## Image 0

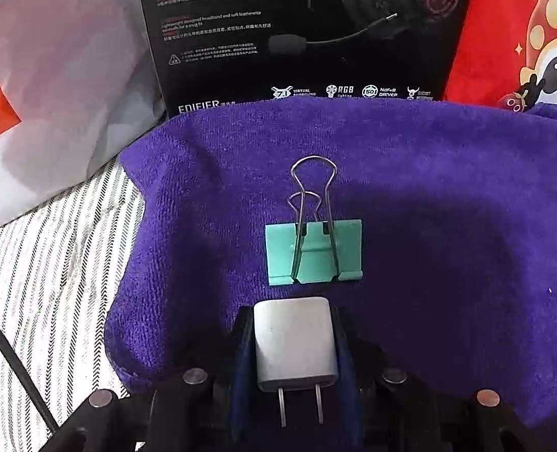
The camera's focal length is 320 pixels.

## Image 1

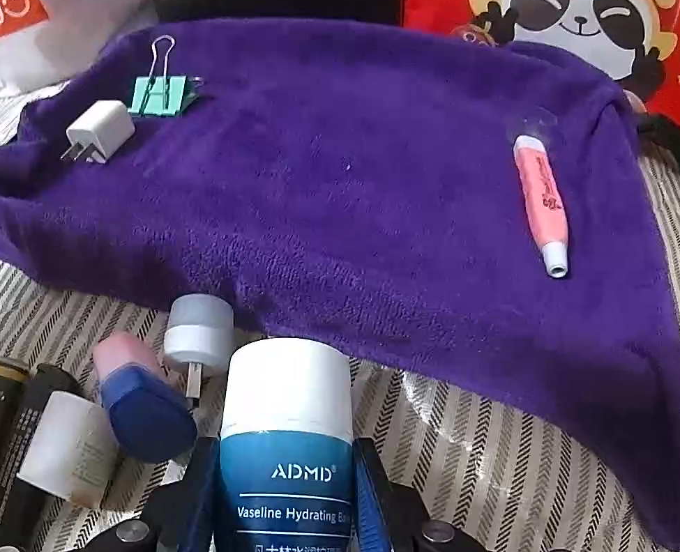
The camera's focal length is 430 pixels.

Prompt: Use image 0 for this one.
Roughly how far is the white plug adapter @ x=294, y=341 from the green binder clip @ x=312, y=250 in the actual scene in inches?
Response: 1.7 inches.

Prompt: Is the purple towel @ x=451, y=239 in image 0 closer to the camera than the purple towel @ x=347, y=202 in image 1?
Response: Yes.

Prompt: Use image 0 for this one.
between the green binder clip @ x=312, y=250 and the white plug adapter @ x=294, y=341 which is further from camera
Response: The green binder clip.

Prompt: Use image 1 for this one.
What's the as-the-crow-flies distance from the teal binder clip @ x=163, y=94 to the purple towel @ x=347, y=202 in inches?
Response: 5.7 inches.

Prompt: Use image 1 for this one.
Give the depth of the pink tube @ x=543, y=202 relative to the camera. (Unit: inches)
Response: 6.7 inches.

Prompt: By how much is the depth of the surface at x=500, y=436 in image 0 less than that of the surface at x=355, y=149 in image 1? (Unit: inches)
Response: 6.3 inches.

